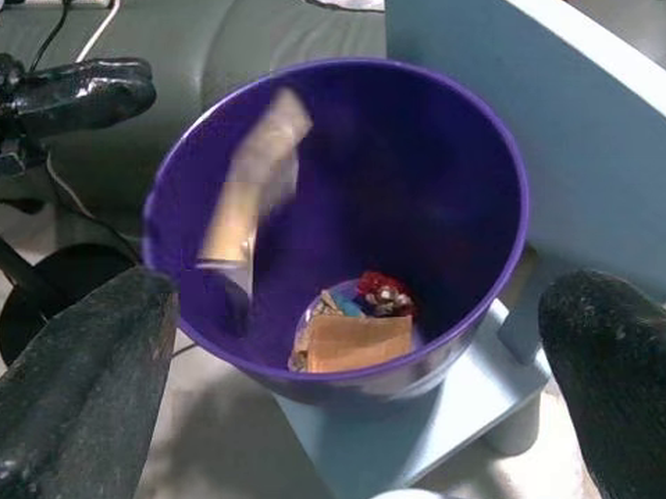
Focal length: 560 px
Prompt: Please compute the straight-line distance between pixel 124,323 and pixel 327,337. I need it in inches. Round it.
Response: Close to 21in.

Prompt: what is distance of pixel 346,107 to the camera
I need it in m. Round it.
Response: Maybe 0.51m.

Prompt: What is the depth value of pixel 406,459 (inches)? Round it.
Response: 24in.

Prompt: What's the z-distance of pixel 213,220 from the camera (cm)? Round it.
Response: 50cm.

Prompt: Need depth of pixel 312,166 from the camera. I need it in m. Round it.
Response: Its depth is about 0.56m.

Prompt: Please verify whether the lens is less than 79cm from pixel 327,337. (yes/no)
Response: Yes.

